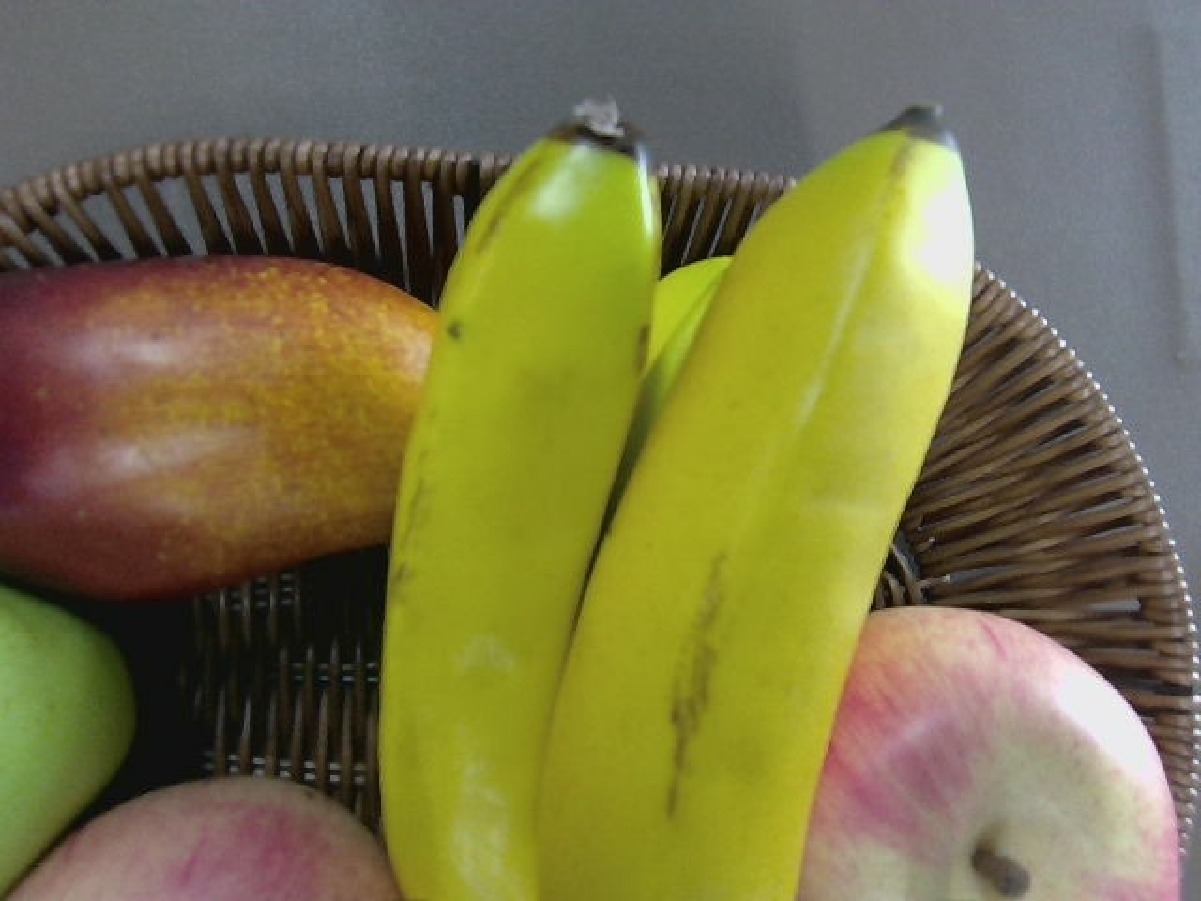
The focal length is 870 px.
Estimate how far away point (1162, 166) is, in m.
0.248
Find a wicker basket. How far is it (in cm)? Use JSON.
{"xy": [1033, 524], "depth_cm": 20.7}
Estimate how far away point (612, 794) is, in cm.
12.3
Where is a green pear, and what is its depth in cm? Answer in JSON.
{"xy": [64, 676], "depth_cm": 14.9}
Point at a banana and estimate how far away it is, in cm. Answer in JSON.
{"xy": [740, 558], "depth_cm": 12.0}
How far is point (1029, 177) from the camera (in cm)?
24.3
